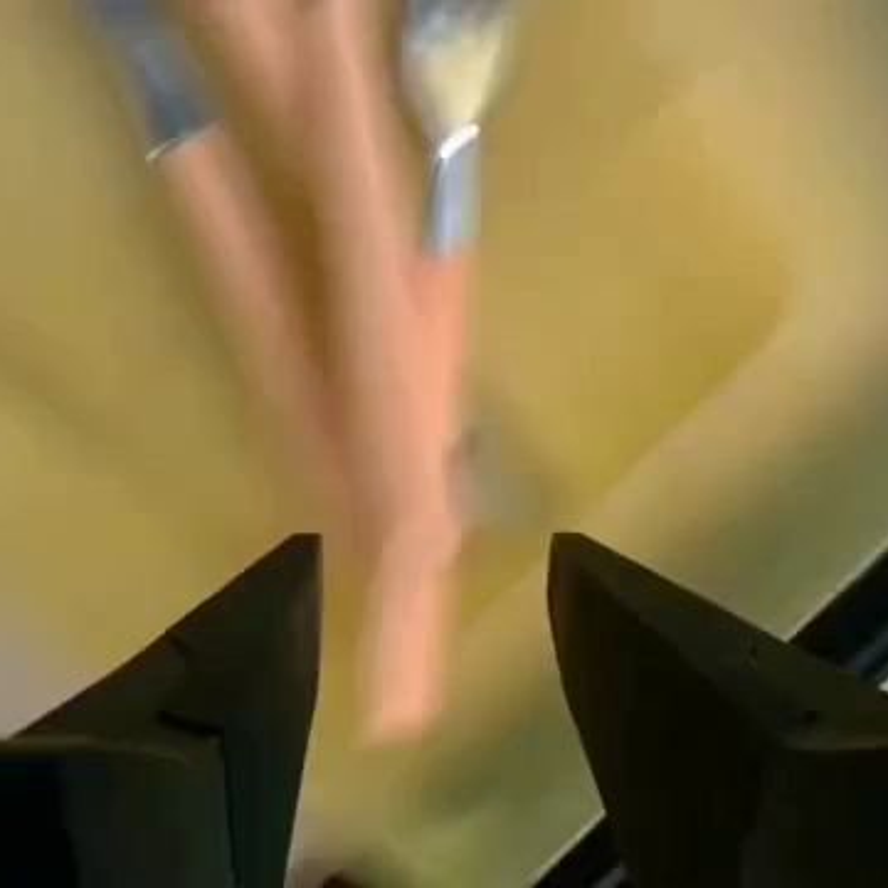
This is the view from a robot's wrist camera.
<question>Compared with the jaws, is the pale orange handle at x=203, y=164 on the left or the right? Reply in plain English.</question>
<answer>To line up with the pale orange handle at x=203, y=164, the gripper must shift left.</answer>
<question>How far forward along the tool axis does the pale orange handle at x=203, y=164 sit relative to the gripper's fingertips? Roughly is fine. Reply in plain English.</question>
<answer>Measured along the approach axis, the fingertips are short of the pale orange handle at x=203, y=164 by 8 cm.</answer>
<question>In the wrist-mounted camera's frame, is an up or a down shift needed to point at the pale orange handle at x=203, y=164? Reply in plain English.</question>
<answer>In the wrist camera frame, the gripper points at the pale orange handle at x=203, y=164 by going up.</answer>
